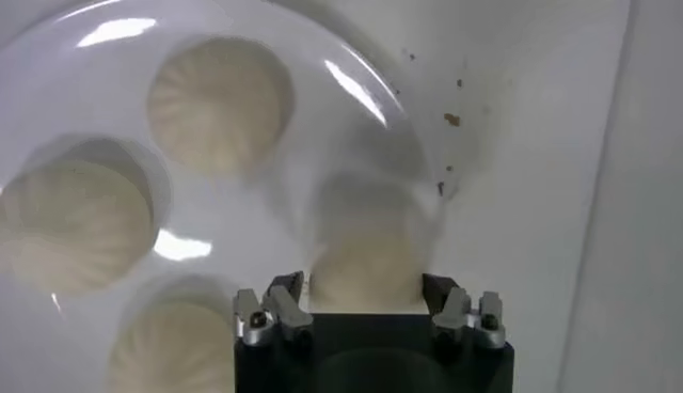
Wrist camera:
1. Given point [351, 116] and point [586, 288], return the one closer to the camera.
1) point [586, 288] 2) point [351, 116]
2)
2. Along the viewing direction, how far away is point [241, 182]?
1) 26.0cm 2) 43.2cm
1)
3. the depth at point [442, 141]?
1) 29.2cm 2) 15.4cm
1)
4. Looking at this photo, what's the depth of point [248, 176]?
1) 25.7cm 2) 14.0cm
1)
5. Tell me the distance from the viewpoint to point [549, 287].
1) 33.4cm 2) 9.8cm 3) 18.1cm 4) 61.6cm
1)
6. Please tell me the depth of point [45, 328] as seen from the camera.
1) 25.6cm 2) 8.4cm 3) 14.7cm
1)
